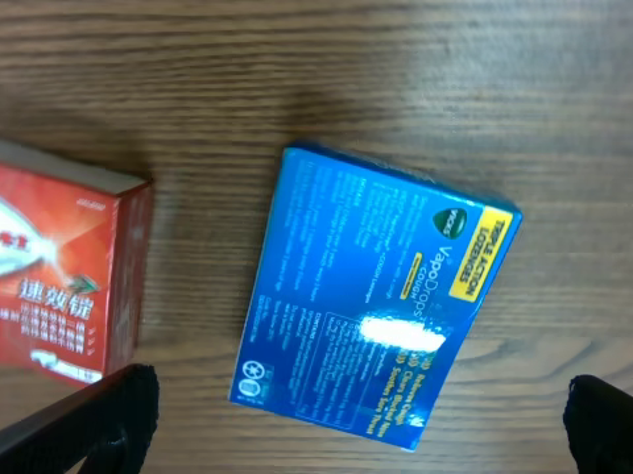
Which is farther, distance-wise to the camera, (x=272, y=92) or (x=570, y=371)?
(x=570, y=371)

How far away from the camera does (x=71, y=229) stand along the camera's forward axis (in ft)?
0.525

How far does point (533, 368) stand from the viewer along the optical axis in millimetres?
185

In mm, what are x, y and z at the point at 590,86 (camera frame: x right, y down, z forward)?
(97, -54, 142)

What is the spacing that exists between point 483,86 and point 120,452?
150mm

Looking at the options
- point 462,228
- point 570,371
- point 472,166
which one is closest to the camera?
point 462,228

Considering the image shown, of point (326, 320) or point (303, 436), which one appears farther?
point (303, 436)

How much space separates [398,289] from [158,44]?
0.124 metres

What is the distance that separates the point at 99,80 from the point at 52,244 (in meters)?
0.063

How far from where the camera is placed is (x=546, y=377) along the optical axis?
185 millimetres

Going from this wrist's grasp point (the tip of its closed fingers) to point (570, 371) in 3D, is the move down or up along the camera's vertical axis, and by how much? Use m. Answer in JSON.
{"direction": "down", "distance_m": 0.028}

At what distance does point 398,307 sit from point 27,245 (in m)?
0.136

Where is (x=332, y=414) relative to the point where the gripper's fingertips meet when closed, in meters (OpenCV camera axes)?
(-0.002, 0.039, 0.081)

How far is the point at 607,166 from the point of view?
0.150m

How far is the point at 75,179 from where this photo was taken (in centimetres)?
15.8

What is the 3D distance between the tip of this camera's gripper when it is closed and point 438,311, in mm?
66

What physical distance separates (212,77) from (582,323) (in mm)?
181

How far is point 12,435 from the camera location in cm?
6.7

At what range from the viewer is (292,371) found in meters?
0.171

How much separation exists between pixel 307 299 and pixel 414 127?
0.075 metres

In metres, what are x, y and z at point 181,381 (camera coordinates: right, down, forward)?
(-0.065, 0.071, 0.216)

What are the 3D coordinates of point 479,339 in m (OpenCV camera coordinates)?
(0.072, 0.045, 0.184)

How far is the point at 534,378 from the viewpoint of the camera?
18.7 cm

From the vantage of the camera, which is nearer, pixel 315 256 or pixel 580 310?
pixel 315 256

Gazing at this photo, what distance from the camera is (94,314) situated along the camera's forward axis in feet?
0.560

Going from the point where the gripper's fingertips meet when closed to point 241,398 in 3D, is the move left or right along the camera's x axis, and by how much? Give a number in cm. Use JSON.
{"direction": "left", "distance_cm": 3.9}

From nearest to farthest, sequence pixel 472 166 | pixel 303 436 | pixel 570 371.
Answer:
pixel 472 166 < pixel 570 371 < pixel 303 436
